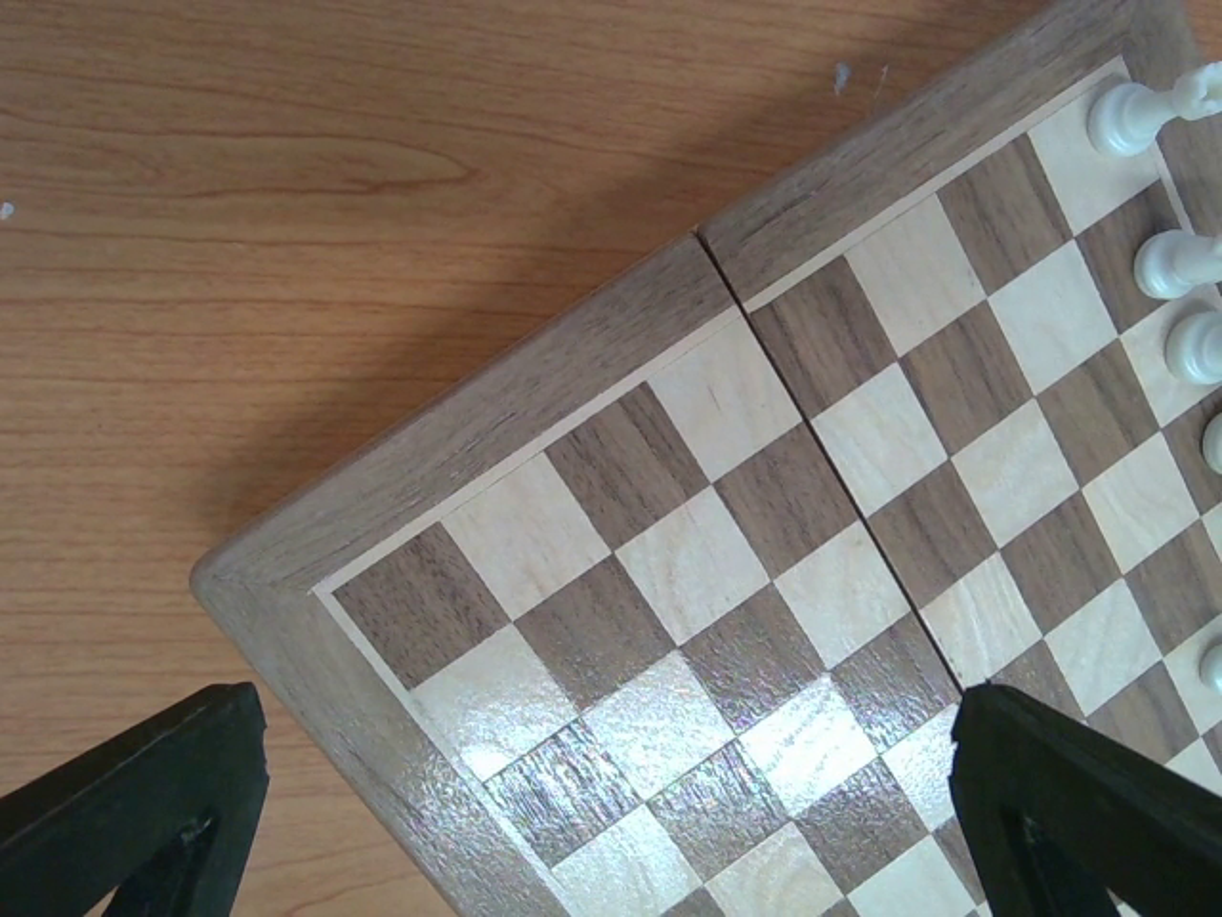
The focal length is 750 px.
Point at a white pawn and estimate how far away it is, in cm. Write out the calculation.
Location: (1177, 262)
Opposite edges: (1178, 230), (1178, 297)
Size in the image = 297 - 230 = 67 px
Physical size ≈ 1.7 cm
Distance from the camera = focal length × physical size / size in the image = 750 × 1.7 / 67 = 19.0 cm
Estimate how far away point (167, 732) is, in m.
0.077
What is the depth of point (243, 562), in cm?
16.8
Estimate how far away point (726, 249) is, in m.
0.178
